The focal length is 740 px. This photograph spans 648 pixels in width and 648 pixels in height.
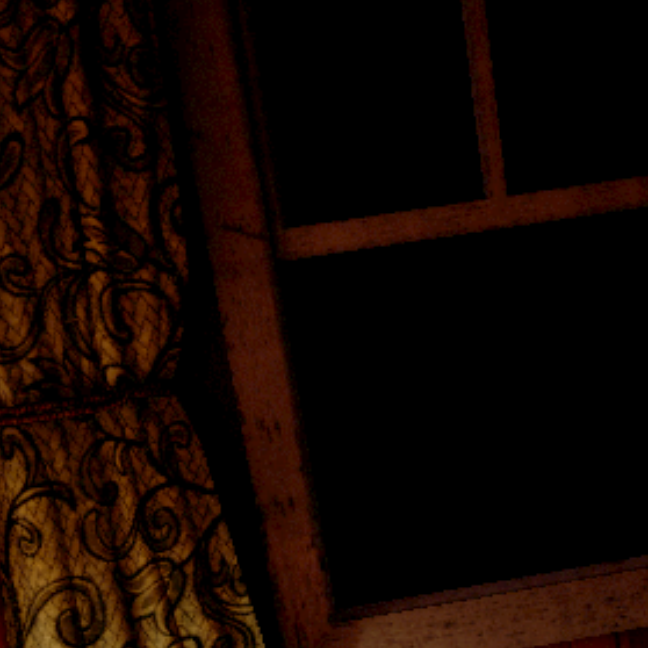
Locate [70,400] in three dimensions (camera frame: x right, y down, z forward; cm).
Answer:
(-40, 13, 124)

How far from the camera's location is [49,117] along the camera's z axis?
1.20m

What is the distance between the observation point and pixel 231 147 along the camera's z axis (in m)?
1.33

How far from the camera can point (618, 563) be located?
145cm

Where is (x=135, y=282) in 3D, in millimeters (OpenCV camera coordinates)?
(-292, -61, 1219)

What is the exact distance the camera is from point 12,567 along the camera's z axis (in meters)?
1.29

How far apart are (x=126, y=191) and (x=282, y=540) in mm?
674

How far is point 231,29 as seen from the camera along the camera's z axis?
1.32 meters

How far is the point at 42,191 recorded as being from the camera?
48.2 inches

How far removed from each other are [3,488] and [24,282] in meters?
0.35

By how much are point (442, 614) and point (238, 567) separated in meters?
0.43

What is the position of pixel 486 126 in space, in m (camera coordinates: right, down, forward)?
(0.30, -0.35, 1.36)

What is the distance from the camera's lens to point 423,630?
1.41 metres

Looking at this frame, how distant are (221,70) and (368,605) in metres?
1.04

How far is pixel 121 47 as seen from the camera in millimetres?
1195

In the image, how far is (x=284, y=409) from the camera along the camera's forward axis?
1.38 metres
